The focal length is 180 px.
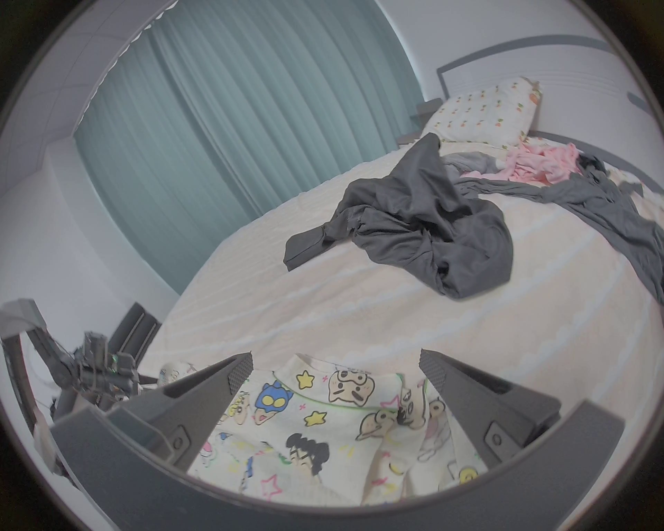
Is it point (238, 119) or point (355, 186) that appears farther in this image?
point (238, 119)

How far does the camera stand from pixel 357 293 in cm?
26.8

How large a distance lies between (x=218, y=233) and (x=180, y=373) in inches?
61.40

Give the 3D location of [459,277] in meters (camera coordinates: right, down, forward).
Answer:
(0.143, 0.012, 0.174)

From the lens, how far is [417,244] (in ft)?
0.83

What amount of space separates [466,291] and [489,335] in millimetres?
53

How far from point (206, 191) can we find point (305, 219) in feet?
4.19

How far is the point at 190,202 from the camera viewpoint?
1333 mm

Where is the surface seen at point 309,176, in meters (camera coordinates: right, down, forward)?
(-0.184, -0.725, 1.350)

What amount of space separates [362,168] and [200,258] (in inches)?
72.18

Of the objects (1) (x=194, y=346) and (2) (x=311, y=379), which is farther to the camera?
(1) (x=194, y=346)

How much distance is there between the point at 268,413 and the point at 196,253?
2.05 m

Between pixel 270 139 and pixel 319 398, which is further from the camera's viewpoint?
pixel 270 139

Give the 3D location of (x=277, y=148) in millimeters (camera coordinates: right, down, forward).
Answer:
(-417, -913, 1199)

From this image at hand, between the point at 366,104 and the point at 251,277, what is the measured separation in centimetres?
149.5

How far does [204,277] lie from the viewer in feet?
2.63

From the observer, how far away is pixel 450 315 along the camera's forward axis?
6.99 inches

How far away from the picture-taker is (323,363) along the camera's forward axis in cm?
20.7

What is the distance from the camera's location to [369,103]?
1075mm

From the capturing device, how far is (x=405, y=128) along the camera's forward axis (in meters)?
1.24

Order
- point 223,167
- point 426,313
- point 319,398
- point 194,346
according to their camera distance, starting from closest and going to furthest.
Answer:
point 319,398 < point 426,313 < point 194,346 < point 223,167

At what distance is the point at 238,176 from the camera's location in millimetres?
1273

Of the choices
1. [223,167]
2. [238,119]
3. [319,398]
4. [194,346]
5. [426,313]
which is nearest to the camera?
[319,398]
